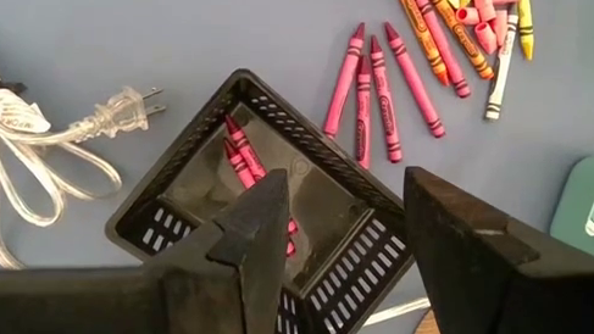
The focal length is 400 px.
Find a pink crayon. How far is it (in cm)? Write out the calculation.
Position in the image: (432, 118)
Edge pixels: (386, 22), (440, 135)
Span in the image = √((440 − 386)² + (135 − 22)²) = 125 px
Real span ≈ 9.0 cm
Distance from the camera = focal length × real span ÷ span in the image = 400 × 9.0 ÷ 125 = 28.8 cm
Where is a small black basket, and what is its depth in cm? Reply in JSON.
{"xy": [350, 261], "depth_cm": 27.1}
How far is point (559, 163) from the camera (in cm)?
32.2
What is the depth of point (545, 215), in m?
0.325
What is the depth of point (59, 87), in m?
0.236
